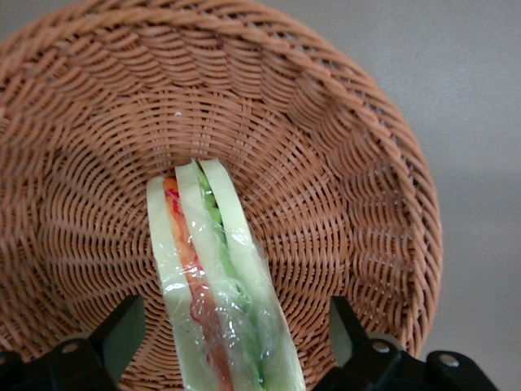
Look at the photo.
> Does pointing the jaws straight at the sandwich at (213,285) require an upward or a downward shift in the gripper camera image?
up
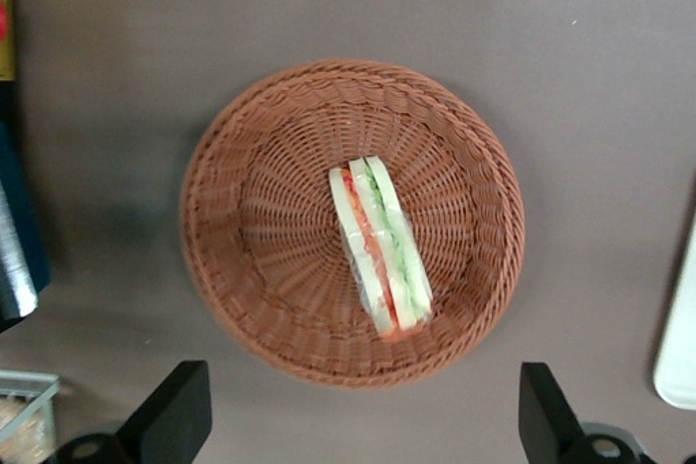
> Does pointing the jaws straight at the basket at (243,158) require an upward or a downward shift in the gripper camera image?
up
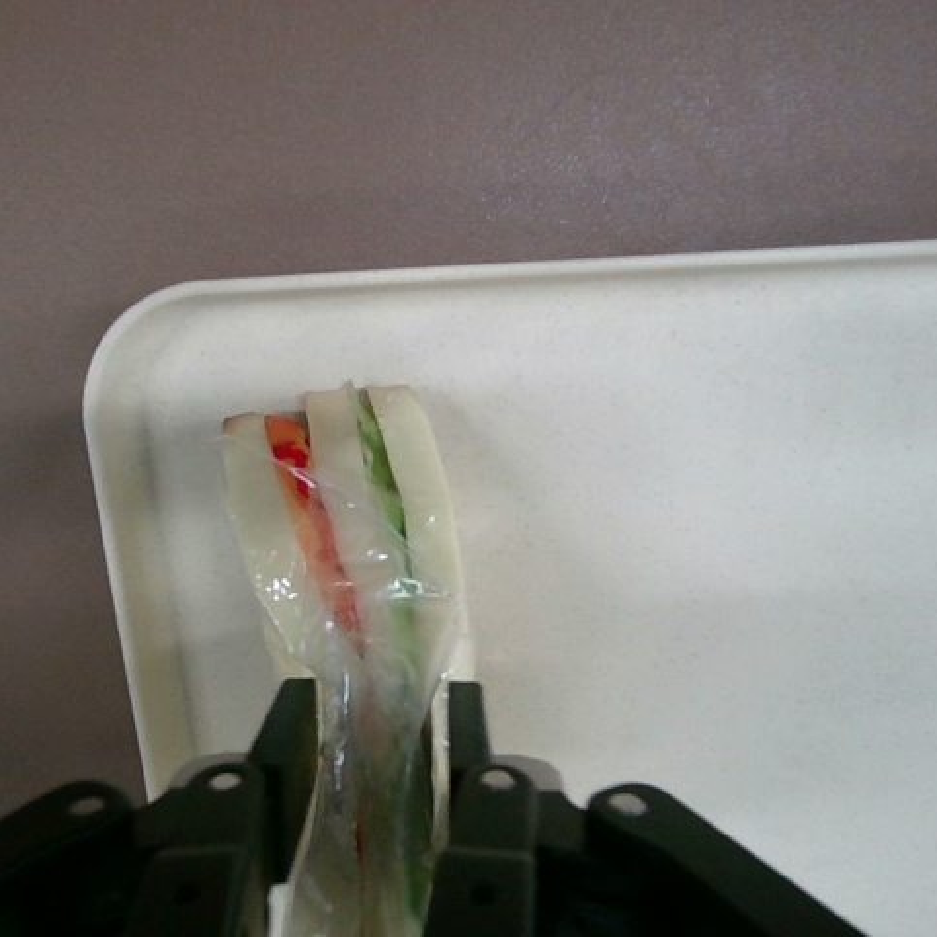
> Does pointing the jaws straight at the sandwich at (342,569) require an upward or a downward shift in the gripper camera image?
up
